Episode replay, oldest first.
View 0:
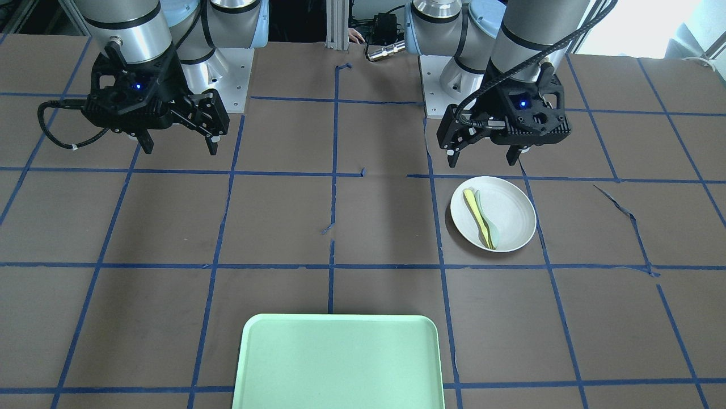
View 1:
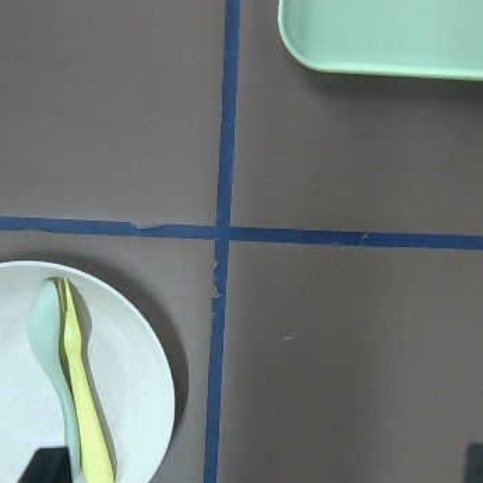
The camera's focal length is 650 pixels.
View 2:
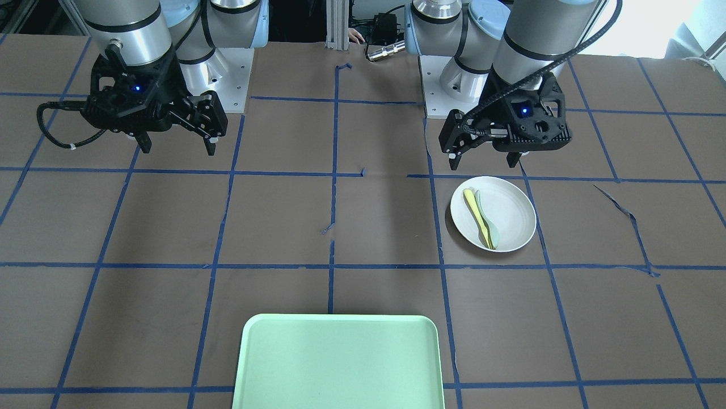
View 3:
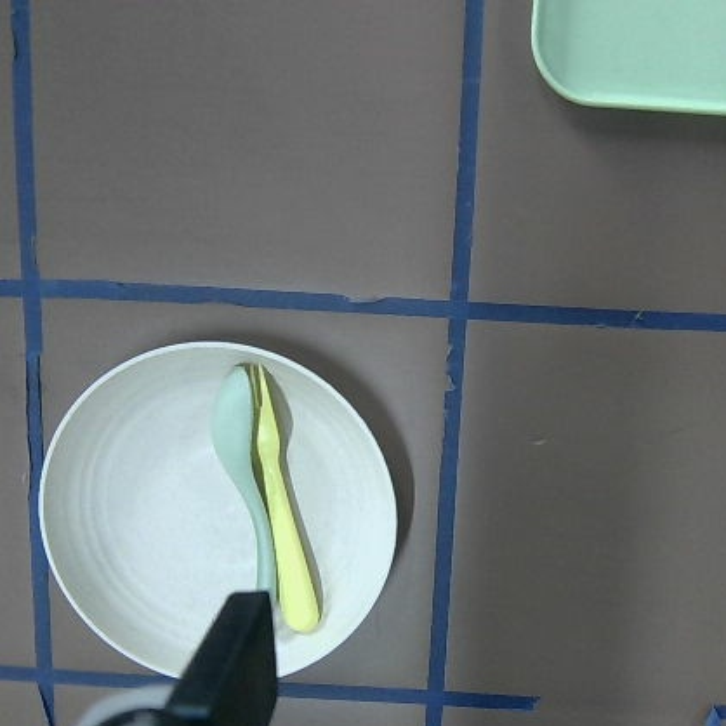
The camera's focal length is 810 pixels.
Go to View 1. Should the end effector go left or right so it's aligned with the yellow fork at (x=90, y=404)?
Left.

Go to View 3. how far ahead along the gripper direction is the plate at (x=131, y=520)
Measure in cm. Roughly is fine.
30 cm.

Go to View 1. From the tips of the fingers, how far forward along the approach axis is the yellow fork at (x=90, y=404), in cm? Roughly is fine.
30 cm.

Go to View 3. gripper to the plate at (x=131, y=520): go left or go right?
Left.

